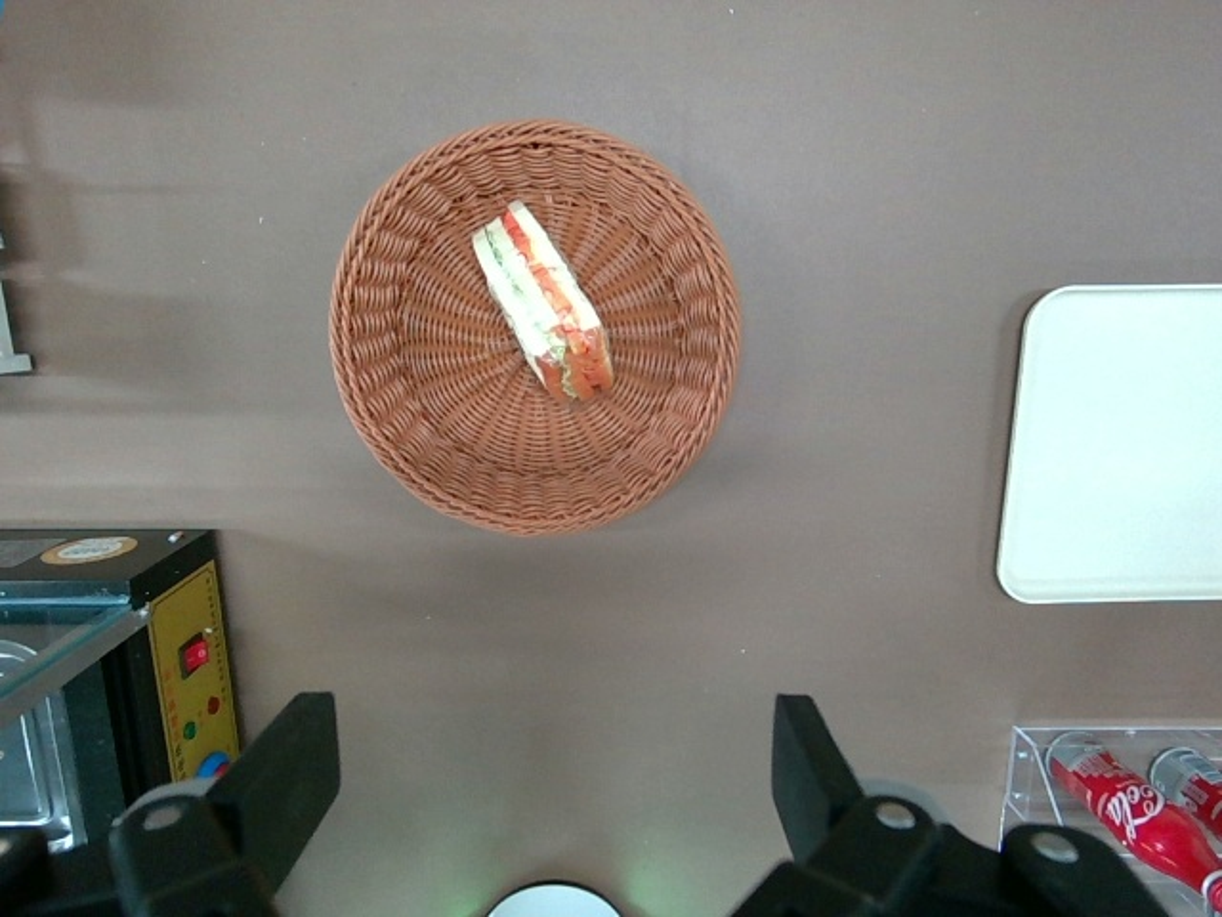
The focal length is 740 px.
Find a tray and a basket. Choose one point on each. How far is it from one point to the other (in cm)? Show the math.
Tray: pixel (1127, 440), depth: about 60.6 cm
Basket: pixel (382, 383), depth: about 55.7 cm
Difference in the image plane: about 59.9 cm
Depth difference = 60.6 - 55.7 = 4.9 cm
Distance = sqrt(difference in the image plane^2 + depth difference^2) = sqrt(59.9^2 + 4.9^2) = 60.1 cm
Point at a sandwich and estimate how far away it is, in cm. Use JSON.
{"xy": [545, 304], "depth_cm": 47.3}
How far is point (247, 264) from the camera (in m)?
0.57
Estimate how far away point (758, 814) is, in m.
0.69
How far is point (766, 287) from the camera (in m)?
0.58
